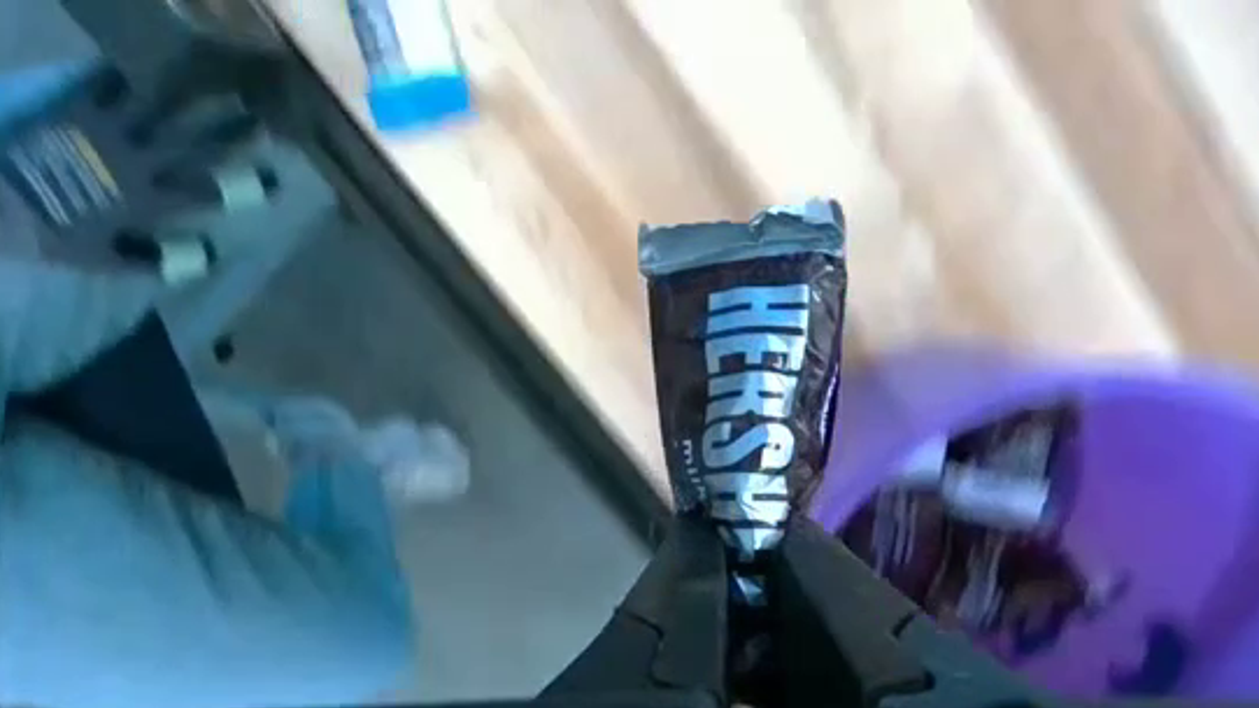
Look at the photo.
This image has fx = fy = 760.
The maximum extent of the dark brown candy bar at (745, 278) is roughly 4 centimetres.
